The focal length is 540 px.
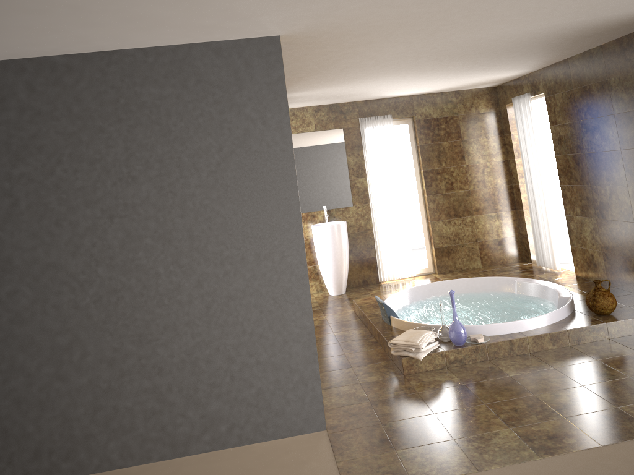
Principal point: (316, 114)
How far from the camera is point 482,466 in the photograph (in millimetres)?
2696

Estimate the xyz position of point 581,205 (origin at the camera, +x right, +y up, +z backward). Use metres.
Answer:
(2.98, -1.03, -6.05)

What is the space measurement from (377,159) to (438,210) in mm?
1108

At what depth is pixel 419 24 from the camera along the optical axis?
372 centimetres

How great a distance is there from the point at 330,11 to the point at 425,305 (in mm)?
3612

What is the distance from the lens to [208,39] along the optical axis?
3.44 meters

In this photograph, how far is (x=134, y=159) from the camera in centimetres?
335

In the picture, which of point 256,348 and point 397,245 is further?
point 397,245

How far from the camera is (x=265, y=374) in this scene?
3281 mm

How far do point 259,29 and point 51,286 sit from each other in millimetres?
1997

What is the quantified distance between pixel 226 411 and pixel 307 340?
0.63 m

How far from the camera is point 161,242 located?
10.9 feet

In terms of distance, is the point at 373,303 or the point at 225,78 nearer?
the point at 225,78

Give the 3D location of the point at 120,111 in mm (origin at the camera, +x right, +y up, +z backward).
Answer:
(-1241, 18, -3377)

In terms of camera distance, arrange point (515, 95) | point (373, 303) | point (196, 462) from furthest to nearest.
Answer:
1. point (515, 95)
2. point (373, 303)
3. point (196, 462)

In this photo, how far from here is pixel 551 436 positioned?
9.49 feet

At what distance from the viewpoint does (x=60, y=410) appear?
10.3 ft

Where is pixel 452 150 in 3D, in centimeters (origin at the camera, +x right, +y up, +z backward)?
(191, -51, -756)

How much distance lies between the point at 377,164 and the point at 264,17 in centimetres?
458

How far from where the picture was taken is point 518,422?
3.09 m

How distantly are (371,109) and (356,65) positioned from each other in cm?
262

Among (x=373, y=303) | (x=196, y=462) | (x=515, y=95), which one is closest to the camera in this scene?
(x=196, y=462)

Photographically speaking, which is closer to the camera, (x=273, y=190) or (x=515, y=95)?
(x=273, y=190)
